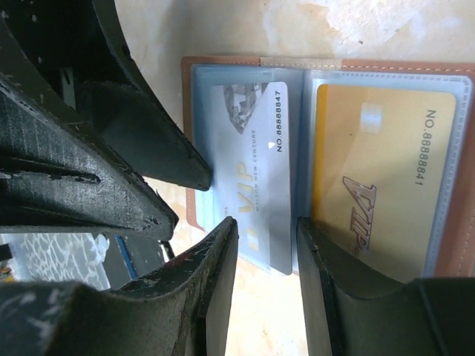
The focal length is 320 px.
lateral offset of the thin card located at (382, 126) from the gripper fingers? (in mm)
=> right 42
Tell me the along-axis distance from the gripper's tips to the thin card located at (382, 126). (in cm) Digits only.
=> 0.8
